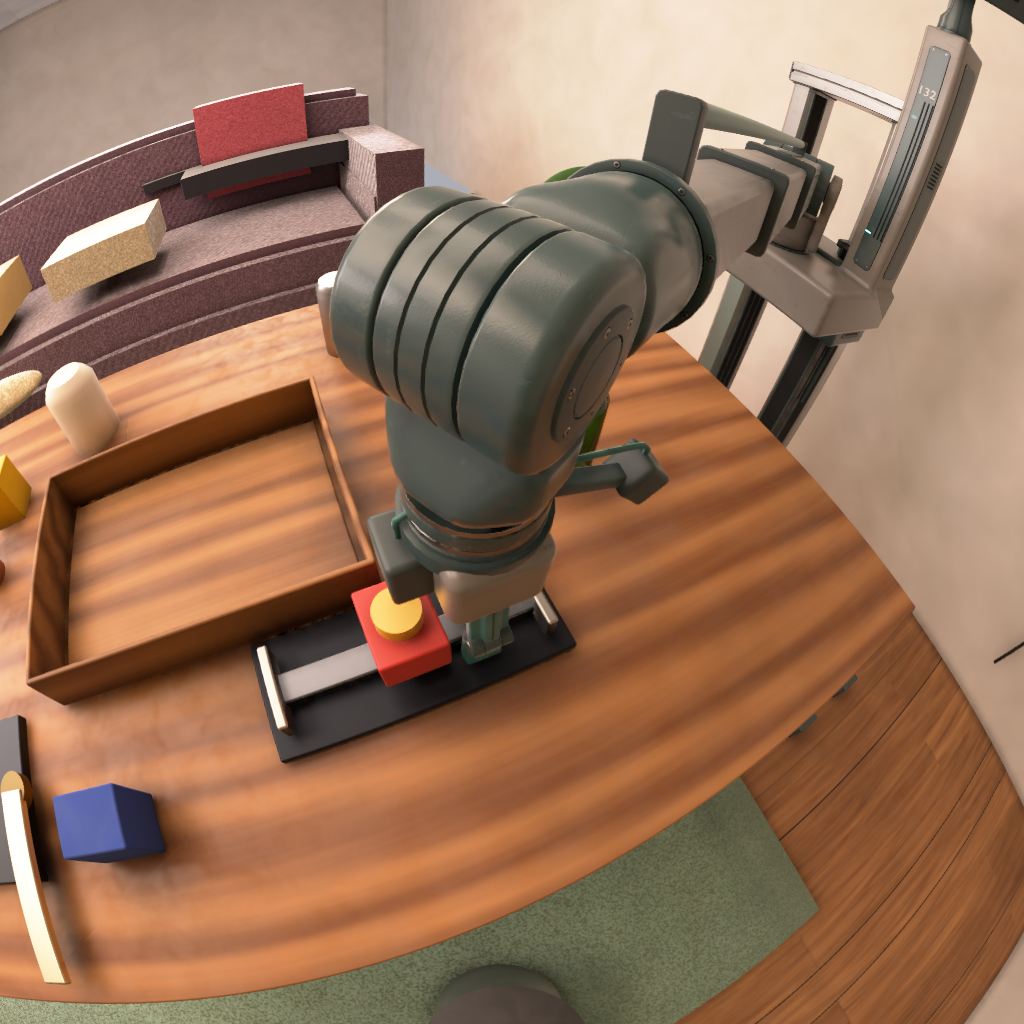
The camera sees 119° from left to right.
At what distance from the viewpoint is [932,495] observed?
1.11m

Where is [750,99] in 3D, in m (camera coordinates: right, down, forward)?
(0.802, -1.387, 1.110)

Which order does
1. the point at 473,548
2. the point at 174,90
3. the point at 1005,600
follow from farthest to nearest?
1. the point at 174,90
2. the point at 1005,600
3. the point at 473,548

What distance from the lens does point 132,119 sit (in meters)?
2.79

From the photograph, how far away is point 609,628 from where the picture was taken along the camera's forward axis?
0.35 metres

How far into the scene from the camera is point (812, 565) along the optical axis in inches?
15.85

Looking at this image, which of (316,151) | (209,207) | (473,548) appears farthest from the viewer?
(209,207)

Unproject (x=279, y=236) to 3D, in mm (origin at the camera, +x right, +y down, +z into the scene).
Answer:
(-893, -1058, 1547)

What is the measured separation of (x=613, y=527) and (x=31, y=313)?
2.49m

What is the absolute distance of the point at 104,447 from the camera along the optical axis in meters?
0.42

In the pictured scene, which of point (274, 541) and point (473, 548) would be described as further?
point (274, 541)

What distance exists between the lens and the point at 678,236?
0.497 feet

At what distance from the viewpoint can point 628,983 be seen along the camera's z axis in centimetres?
66.0

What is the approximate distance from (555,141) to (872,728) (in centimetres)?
290.5

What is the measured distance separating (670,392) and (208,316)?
1762 mm

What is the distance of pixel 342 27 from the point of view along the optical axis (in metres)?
3.13

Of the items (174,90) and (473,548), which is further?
(174,90)

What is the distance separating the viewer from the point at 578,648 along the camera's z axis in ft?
1.13

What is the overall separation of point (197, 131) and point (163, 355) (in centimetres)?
188.2

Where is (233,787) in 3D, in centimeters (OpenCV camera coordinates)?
(-18.6, 18.4, 25.7)

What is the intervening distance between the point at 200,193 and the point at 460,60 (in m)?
2.39

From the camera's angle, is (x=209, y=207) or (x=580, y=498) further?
(x=209, y=207)

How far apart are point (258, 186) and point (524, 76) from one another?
161.2 centimetres
